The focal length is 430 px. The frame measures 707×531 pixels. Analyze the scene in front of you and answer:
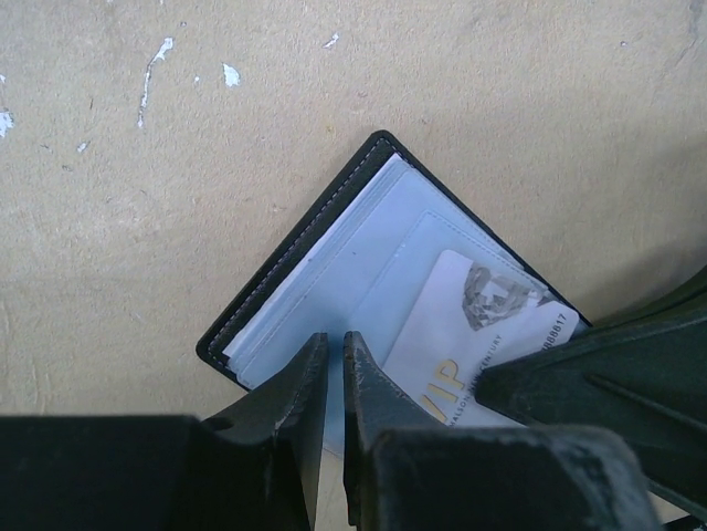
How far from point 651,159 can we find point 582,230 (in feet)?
0.141

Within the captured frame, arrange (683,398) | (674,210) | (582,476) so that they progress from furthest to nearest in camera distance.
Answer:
(674,210) → (683,398) → (582,476)

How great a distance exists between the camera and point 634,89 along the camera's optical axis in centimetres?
17.4

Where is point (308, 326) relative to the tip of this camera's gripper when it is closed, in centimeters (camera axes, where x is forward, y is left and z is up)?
(0.3, 1.0, 0.5)

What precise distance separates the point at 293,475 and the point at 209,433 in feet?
0.108

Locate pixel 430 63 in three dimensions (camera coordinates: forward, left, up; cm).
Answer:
(15.6, -2.6, 7.5)

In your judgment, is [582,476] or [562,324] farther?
[562,324]

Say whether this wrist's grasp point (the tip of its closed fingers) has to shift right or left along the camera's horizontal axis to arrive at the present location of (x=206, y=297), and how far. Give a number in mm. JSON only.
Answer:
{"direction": "left", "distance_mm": 46}

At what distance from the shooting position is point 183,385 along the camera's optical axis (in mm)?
155

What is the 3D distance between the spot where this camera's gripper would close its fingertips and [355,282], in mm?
22

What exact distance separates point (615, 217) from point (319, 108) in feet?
0.429

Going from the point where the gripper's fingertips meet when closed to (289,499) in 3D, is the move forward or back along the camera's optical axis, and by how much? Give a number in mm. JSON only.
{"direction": "back", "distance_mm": 83}

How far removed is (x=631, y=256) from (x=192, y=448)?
7.90 inches

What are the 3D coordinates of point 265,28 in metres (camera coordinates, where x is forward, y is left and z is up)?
(0.144, 0.032, 0.081)

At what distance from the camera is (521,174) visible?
0.556 ft

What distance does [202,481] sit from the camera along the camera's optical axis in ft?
0.123

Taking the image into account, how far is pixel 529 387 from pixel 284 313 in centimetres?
9.0

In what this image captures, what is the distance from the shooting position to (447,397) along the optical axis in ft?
0.533

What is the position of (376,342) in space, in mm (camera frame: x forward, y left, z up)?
(155, -6, -26)

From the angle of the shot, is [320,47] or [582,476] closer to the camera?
[582,476]

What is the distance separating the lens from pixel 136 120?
140 mm

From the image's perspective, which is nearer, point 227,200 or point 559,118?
point 227,200

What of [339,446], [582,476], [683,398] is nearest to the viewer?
[582,476]

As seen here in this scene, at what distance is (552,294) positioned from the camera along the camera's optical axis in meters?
0.173

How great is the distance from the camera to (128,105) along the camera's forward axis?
0.139 metres

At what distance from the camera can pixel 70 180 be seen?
0.455ft
